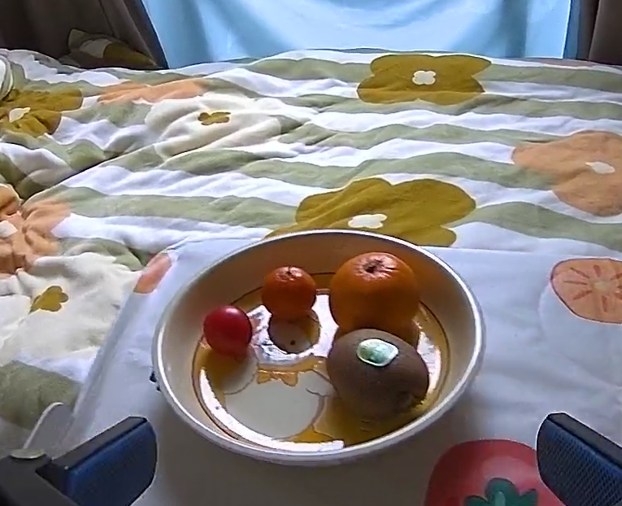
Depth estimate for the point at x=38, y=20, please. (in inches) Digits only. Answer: 62.5
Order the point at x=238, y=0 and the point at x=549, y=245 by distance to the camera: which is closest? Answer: point at x=549, y=245
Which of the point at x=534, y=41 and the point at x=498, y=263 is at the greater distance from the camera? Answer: point at x=534, y=41
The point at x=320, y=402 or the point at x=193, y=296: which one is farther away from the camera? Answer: point at x=193, y=296
